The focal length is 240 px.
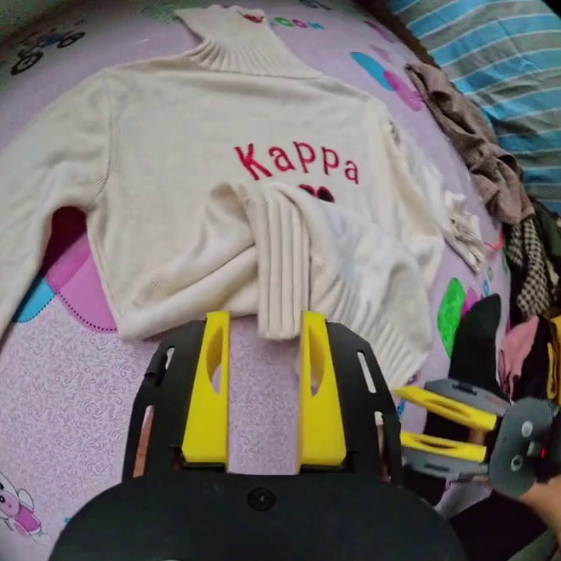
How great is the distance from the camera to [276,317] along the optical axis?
159mm

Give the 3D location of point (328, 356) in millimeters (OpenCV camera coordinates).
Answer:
(19, 29, 90)

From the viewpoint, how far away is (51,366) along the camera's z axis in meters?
0.114

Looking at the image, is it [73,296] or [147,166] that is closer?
[73,296]

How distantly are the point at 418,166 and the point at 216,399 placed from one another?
1.378 feet

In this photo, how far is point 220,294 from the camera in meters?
0.161

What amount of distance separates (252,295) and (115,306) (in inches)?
3.86

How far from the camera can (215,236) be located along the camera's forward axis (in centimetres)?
16.9

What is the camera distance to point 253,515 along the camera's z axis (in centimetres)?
3.5

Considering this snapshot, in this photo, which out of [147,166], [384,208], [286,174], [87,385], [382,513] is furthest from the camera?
[384,208]

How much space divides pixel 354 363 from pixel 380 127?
356mm

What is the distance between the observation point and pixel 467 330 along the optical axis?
29.3 centimetres

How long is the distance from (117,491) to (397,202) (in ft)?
1.119

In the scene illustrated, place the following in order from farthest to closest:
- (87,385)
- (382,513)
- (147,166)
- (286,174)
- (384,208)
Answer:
(384,208)
(286,174)
(147,166)
(87,385)
(382,513)

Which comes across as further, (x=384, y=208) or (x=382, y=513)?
(x=384, y=208)

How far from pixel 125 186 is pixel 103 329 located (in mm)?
110

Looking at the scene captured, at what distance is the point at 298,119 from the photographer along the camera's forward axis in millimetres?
231

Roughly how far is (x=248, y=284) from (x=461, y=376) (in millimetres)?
315

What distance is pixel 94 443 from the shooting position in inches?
4.56

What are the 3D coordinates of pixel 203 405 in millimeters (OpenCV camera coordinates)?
(-24, 40, 67)

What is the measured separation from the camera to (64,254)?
0.427 feet

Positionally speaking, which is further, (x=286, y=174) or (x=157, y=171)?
(x=286, y=174)

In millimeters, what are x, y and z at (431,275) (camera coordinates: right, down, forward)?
(199, -13, 285)
